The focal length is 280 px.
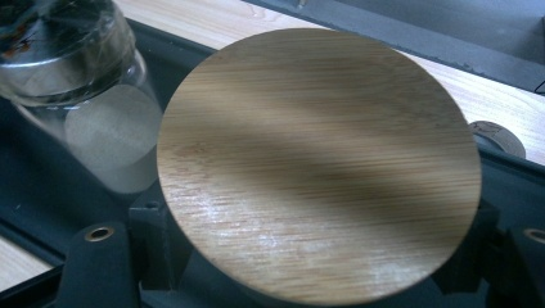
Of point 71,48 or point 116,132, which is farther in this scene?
point 116,132

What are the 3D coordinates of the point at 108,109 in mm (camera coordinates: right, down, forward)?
(-72, -19, 123)

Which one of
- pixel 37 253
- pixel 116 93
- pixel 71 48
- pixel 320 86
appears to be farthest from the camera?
pixel 37 253

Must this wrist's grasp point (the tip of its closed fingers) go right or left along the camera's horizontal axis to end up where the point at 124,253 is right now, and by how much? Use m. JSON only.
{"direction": "left", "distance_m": 0.042}

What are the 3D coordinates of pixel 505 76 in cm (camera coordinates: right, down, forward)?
(97.4, -32.3, 115.5)

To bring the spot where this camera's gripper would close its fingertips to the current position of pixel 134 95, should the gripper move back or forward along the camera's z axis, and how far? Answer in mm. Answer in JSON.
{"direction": "forward", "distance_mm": 19}

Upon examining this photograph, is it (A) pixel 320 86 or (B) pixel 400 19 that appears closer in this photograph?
(A) pixel 320 86

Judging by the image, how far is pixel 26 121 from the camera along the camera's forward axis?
209mm

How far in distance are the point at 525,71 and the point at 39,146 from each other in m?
1.620

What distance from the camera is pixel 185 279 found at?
15.7cm

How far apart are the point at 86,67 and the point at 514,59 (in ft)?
5.343

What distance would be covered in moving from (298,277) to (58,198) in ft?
0.619

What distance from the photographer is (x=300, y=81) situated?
0.074 metres

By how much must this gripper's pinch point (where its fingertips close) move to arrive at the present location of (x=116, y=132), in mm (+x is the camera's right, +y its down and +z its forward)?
(-85, -17, 23)

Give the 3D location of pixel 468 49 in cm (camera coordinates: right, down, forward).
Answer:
(87.8, -46.7, 123.8)

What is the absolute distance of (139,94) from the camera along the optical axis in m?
0.134

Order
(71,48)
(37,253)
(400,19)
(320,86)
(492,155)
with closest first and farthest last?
(320,86) < (71,48) < (37,253) < (492,155) < (400,19)

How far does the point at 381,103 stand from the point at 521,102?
28.8cm

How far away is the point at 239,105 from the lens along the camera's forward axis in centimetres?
7.0

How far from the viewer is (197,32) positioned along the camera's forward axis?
0.295 m

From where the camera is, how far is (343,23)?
1289 mm

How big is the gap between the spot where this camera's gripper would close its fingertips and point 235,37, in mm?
226

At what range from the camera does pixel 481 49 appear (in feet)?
4.074

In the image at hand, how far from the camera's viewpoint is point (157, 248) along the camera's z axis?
7.6 centimetres

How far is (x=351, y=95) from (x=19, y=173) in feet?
0.733

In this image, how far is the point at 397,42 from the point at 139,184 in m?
1.346

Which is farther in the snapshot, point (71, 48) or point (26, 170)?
point (26, 170)
